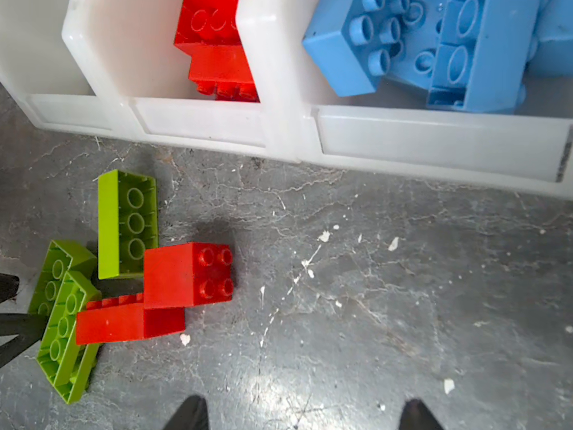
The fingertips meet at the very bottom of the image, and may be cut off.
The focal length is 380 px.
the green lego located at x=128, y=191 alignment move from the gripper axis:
left: 0.121m; down: 0.021m
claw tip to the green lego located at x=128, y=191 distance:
0.203m
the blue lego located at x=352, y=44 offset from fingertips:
right: 0.014m; up: 0.071m; forward: 0.089m
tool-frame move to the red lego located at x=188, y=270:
left: 0.066m; down: 0.035m; forward: 0.102m
